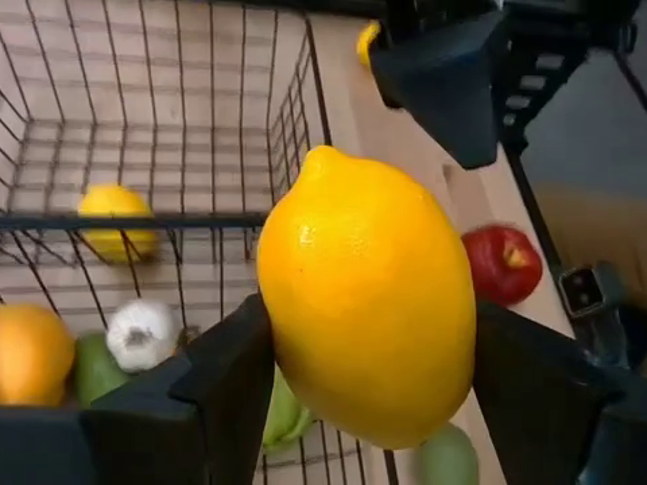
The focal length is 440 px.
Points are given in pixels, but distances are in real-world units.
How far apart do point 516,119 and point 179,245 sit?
0.722 meters

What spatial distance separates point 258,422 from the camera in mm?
81

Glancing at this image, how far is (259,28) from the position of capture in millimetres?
570

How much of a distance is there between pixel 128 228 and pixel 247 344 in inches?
8.22

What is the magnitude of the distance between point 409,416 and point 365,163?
5.4 centimetres

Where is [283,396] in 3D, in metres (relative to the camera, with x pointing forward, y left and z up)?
(0.282, 0.026, -0.100)

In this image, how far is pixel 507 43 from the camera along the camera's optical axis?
181 millimetres

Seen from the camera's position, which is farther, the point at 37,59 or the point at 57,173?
the point at 37,59

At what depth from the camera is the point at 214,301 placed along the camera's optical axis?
1.224ft

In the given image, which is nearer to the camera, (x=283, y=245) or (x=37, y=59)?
(x=283, y=245)

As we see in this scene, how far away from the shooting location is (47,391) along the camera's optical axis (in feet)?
0.861

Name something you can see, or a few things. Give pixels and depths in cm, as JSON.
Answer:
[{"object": "garlic bulb", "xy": [144, 334], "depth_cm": 29.0}]

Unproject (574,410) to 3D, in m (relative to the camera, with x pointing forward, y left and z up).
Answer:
(0.061, -0.036, -0.024)

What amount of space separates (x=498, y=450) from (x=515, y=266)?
29.5 cm

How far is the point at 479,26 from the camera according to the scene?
0.600ft

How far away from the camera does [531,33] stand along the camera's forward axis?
0.686 m

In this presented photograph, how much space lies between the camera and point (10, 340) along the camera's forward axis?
25.6 centimetres

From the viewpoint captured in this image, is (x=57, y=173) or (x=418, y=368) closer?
(x=418, y=368)
